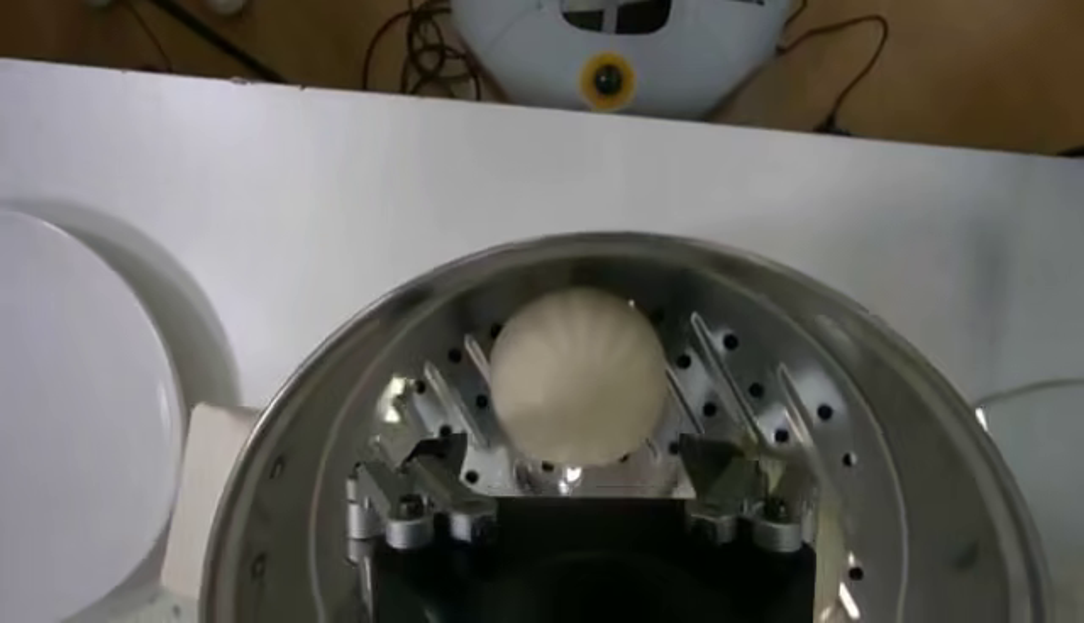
Operator: Looking at the picture, what's the actual width of the baozi (mm)? Format: JSON
Robot: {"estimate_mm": 74}
Operator: Tell me the distance from the camera to the baozi. [mm] Format: JSON
Robot: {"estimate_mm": 215}
